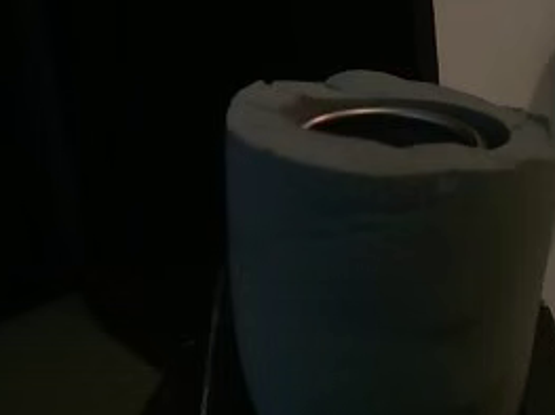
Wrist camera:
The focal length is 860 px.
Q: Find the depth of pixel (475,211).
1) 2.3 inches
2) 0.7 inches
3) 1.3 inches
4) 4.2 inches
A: 1) 2.3 inches
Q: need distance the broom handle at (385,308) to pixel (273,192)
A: 0.4 inches
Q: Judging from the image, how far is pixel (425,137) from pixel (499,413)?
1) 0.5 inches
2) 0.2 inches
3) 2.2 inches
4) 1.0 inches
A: 4) 1.0 inches
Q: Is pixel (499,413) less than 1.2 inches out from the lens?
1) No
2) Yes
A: 1) No
